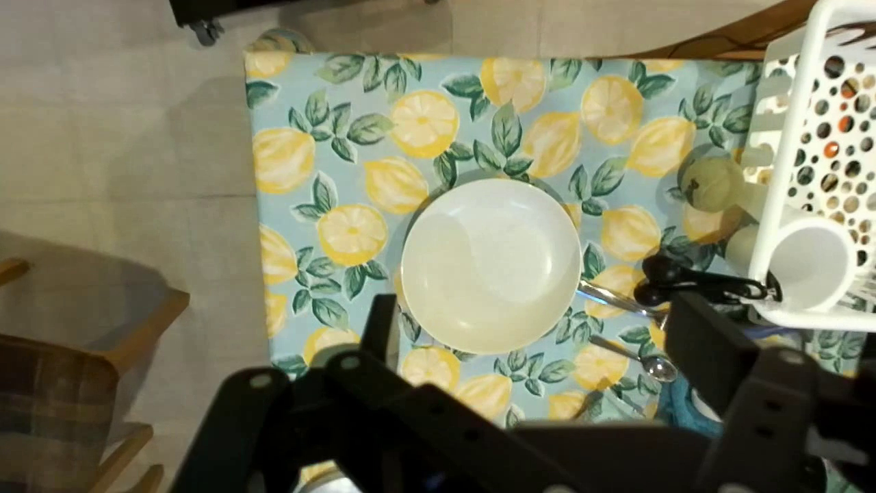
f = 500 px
the shallow white dish width (real) (inches): 8.4
